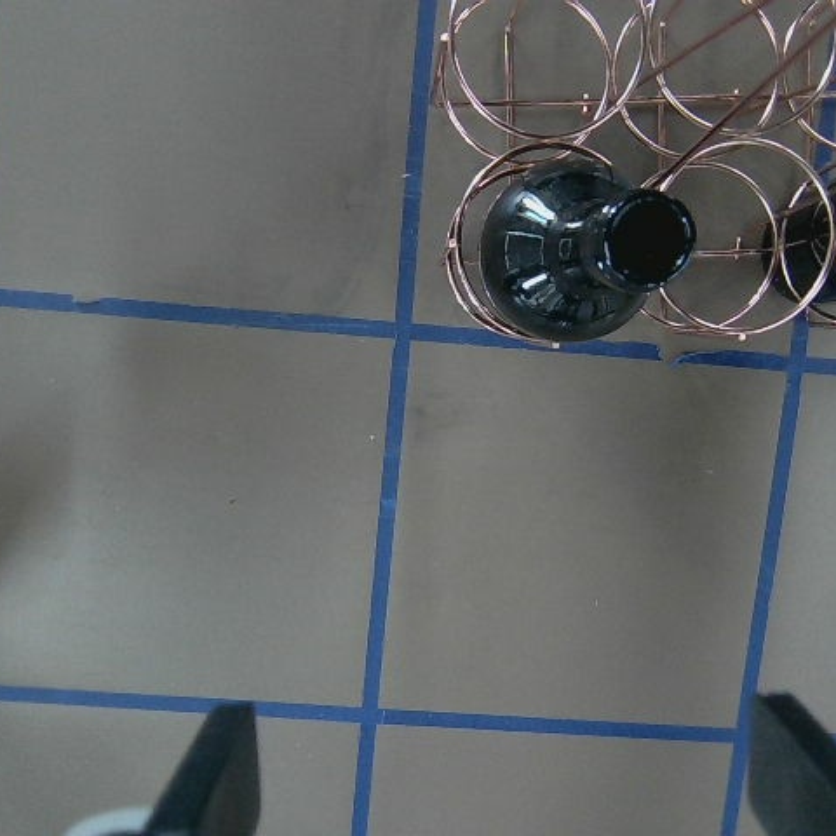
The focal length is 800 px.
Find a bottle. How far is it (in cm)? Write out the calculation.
Location: (570, 218)
Edge pixels: (516, 181), (639, 309)
Size in the image = √((639 - 516)² + (309 - 181)²) = 178 px
Physical size ≈ 6.9 cm
Depth = focal length · physical size / size in the image = 800 · 6.9 / 178 = 31.0 cm
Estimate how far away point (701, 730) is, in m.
0.51
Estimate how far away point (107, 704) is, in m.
0.49
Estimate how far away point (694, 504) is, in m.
0.49
